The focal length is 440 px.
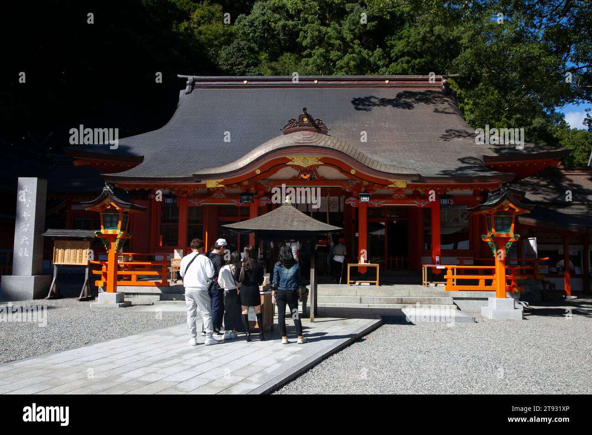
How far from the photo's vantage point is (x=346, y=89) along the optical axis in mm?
19719

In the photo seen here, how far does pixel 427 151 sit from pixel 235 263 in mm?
10365

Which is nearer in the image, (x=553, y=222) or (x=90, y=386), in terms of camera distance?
(x=90, y=386)

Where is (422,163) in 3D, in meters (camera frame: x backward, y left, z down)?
(-14.16, -4.04, -1.73)

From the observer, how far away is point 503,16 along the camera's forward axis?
46.7 feet

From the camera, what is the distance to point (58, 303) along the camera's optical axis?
11.4 meters

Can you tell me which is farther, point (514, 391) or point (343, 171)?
point (343, 171)

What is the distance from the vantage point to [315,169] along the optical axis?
13.0 m

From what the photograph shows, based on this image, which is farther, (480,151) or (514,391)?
(480,151)

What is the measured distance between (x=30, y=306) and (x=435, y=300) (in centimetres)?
985

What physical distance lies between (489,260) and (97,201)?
38.0ft

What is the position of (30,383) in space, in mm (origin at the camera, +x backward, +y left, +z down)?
(-4441, 2651, 1659)

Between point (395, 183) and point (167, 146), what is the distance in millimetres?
8496

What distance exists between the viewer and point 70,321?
29.0 feet

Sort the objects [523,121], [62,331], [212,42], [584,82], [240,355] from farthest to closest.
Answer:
[212,42] > [523,121] > [584,82] > [62,331] > [240,355]

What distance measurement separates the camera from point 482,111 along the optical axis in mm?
19594

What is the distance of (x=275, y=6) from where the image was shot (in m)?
32.7

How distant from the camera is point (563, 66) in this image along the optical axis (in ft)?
47.3

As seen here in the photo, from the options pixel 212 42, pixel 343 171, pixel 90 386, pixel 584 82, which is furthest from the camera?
pixel 212 42

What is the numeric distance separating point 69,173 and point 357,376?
1721 cm

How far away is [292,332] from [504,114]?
20.6 m

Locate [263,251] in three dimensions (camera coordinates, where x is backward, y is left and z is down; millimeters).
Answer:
(-10195, 737, 778)

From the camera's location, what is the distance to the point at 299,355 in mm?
5941
